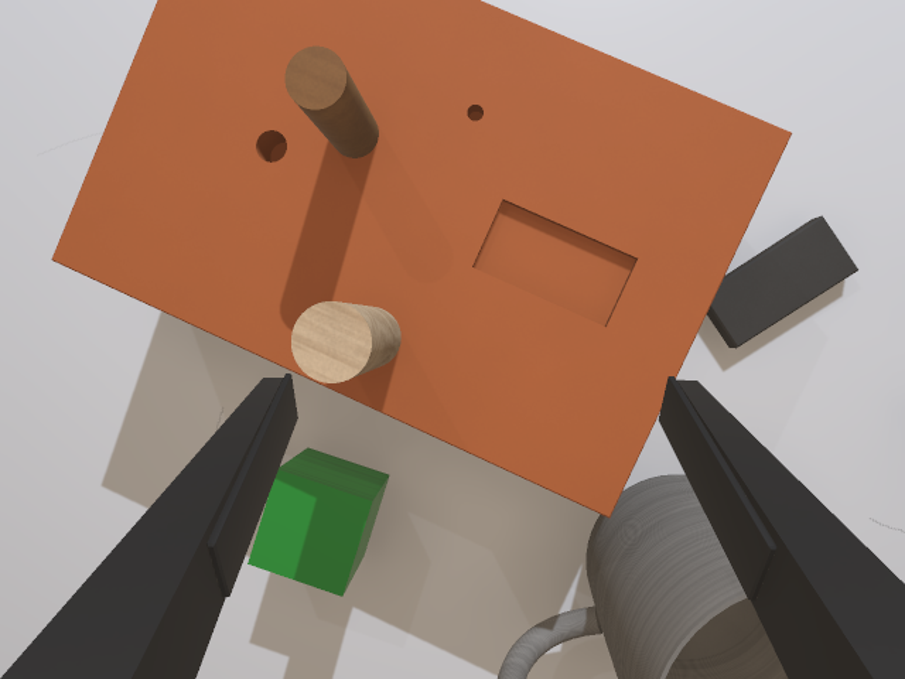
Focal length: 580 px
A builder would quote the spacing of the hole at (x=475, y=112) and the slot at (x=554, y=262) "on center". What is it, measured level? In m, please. 0.052
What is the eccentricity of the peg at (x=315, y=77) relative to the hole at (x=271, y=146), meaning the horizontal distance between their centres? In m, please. 0.027
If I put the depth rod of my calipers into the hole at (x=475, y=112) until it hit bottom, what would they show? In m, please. 0.006
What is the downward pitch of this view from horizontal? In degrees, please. 86
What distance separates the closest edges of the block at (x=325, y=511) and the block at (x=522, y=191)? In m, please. 0.040
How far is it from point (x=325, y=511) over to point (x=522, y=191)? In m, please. 0.138
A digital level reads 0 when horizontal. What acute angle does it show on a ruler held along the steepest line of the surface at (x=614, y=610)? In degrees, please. 89
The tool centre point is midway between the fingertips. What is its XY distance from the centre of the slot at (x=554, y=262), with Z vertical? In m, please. 0.039
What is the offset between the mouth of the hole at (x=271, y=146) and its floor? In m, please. 0.012
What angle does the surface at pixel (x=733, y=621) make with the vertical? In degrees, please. 90
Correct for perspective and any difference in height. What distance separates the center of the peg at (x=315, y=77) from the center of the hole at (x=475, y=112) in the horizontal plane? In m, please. 0.038
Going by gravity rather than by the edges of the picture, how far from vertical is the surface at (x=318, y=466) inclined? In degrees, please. 0
